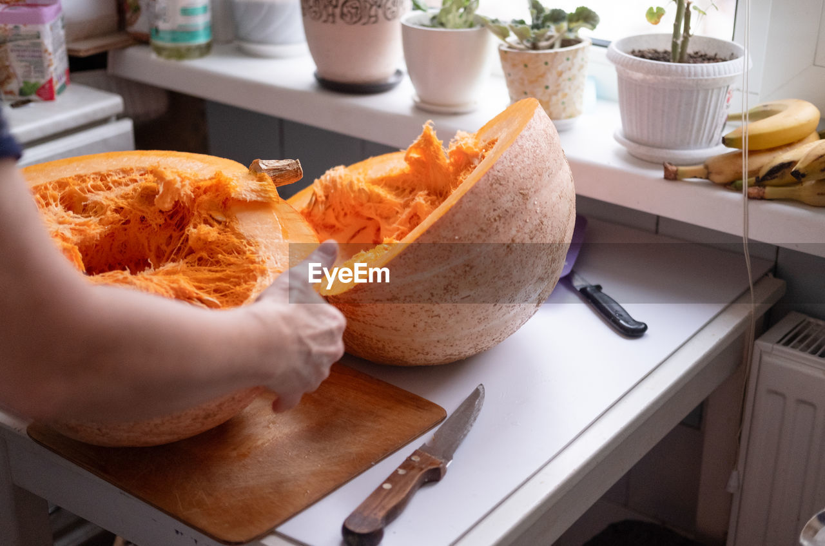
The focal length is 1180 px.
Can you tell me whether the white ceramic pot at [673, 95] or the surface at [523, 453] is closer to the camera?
surface at [523, 453]

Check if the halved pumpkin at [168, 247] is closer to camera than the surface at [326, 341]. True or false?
False.

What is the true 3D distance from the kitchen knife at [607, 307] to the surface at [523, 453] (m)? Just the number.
0.32

